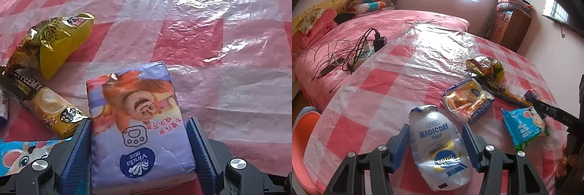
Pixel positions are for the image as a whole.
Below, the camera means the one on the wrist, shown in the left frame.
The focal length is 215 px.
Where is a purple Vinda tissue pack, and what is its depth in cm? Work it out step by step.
Position in the image: (137, 124)
Edge pixels: (91, 137), (183, 121)
Size in the image = sqrt((183 - 91)^2 + (137 - 121)^2) = 93 px
Physical size: about 4.8 cm
Distance from the camera = focal length * physical size / size in the image = 215 * 4.8 / 93 = 11.1 cm
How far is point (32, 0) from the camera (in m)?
0.36
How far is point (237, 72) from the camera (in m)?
0.14
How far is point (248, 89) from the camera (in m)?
0.13
